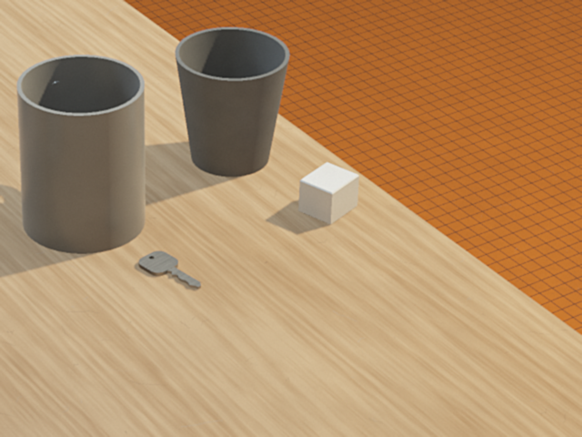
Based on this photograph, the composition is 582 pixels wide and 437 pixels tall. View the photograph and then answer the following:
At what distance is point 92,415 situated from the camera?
132.1 cm

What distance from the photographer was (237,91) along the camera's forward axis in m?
1.53

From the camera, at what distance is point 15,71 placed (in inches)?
67.37

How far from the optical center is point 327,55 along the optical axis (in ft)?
12.41

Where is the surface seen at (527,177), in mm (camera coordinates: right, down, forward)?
(397, -68, 3435)

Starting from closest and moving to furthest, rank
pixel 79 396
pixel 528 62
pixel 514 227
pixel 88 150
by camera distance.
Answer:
pixel 79 396 → pixel 88 150 → pixel 514 227 → pixel 528 62

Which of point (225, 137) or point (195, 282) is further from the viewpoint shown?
point (225, 137)

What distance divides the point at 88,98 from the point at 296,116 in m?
2.08

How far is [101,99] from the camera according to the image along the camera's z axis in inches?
59.49

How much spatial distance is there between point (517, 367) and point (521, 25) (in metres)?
2.60

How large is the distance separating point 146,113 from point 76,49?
0.413 feet

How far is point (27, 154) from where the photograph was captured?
1.46 m

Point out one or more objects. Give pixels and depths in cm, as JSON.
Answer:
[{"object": "mug", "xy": [82, 153], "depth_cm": 143.6}, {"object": "key", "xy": [165, 266], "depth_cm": 146.5}]

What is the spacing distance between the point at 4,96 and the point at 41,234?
229 millimetres

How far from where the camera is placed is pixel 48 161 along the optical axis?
1.45 metres

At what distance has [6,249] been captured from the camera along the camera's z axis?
148.2 centimetres

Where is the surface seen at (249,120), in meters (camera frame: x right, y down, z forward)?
(-0.031, -0.074, 1.547)

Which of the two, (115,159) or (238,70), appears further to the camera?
(238,70)
